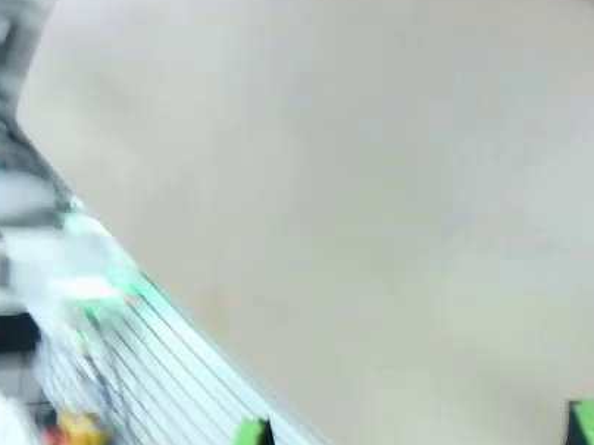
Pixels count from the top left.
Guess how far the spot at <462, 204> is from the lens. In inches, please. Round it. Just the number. 14
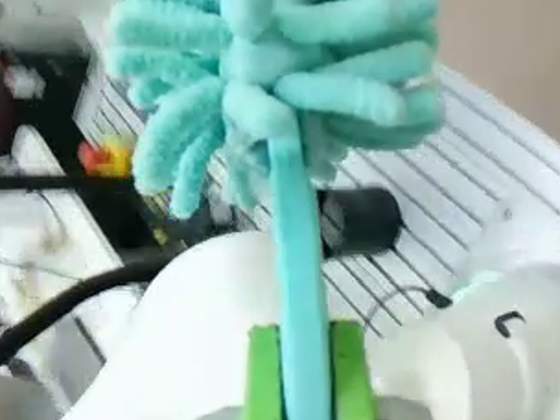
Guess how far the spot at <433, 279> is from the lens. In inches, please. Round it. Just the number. 25
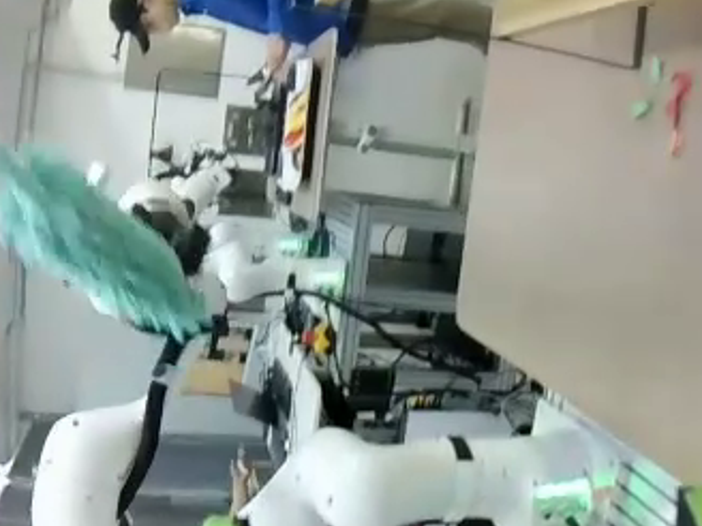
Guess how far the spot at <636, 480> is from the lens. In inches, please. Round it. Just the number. 34
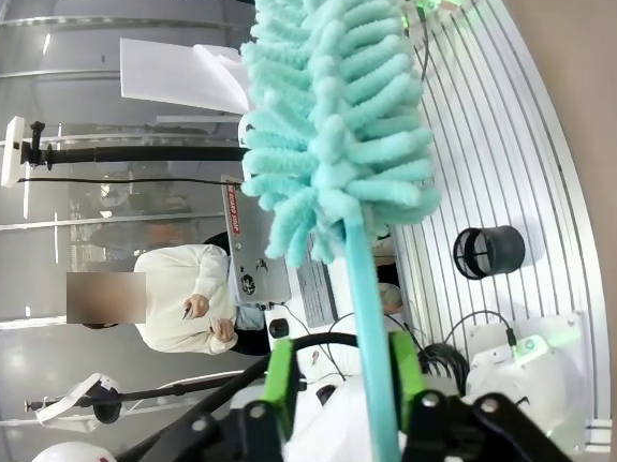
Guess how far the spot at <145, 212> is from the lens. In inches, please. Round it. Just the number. 99
